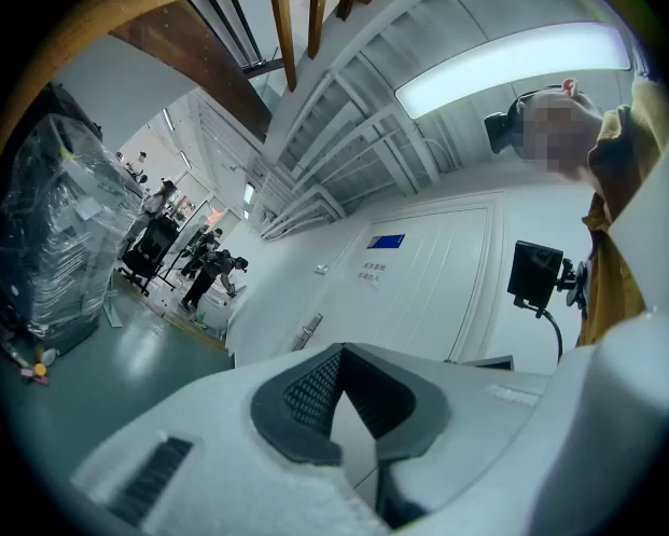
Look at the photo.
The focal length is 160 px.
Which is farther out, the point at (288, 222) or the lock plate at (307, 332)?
The point at (288, 222)
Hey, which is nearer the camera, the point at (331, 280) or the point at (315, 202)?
The point at (331, 280)
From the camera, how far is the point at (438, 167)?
1.08 m
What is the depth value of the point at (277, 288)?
2.01 m
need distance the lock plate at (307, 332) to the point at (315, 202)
1.65 m
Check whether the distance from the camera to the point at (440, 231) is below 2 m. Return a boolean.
True
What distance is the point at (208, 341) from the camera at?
1.82 m
